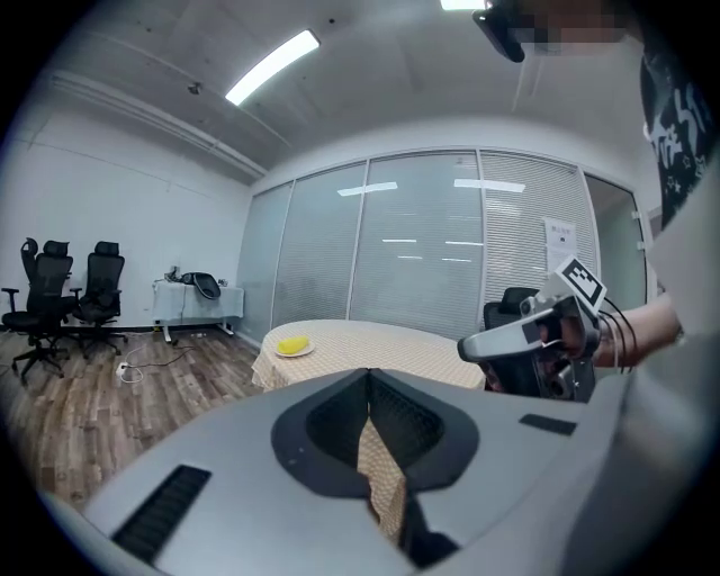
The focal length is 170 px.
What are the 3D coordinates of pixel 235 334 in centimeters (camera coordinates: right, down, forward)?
(-206.7, 76.5, 233.6)

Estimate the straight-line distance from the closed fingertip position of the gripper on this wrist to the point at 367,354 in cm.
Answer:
56.3

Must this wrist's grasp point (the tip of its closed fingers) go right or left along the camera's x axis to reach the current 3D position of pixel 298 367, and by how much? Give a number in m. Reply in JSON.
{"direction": "left", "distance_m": 0.197}

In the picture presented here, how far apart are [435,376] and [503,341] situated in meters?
0.448

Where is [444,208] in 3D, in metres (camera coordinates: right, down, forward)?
(0.682, -0.659, 1.257)

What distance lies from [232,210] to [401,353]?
3.234 m

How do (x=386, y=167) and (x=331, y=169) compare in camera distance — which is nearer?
(x=386, y=167)

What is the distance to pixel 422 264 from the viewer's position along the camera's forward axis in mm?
1319

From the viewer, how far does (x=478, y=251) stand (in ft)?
3.737

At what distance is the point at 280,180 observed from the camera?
7.027ft

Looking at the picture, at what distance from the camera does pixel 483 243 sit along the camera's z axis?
3.676 ft

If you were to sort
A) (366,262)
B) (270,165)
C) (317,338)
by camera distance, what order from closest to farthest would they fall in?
(317,338), (366,262), (270,165)

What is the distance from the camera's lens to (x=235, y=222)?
2.359 meters

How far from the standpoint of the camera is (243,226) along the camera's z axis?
2.484 meters

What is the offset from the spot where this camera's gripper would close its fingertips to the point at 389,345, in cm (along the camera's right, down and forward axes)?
(12.2, 22.7, 67.7)

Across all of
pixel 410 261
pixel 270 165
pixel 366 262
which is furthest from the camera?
pixel 270 165

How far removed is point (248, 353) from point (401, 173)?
106.08 inches

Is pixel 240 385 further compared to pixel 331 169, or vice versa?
pixel 331 169

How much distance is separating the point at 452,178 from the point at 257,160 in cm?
325.9

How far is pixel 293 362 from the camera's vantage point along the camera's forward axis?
476 mm

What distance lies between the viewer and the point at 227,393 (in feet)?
3.443

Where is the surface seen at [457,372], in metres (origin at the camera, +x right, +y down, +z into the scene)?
(0.331, 0.299, 0.514)

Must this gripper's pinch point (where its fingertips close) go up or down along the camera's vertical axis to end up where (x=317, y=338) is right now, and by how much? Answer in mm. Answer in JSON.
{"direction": "down", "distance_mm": 187}

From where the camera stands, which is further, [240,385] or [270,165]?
[270,165]

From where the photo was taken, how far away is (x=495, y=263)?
107.6cm

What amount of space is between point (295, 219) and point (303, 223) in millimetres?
165

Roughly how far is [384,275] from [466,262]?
0.671 metres
